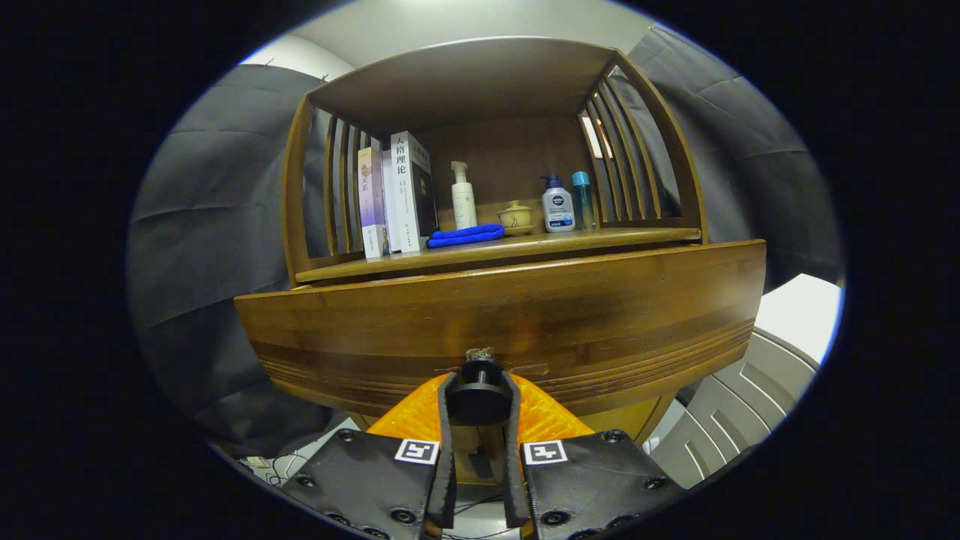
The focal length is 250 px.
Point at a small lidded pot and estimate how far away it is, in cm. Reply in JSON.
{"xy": [514, 217], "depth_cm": 47.8}
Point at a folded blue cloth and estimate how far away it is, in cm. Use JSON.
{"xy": [466, 235], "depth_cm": 42.6}
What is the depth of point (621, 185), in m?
0.389
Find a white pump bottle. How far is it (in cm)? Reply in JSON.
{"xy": [463, 198], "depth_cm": 46.6}
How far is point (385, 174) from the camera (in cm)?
40.0
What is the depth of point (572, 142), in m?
0.505
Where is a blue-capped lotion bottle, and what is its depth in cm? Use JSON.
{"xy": [557, 205], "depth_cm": 46.4}
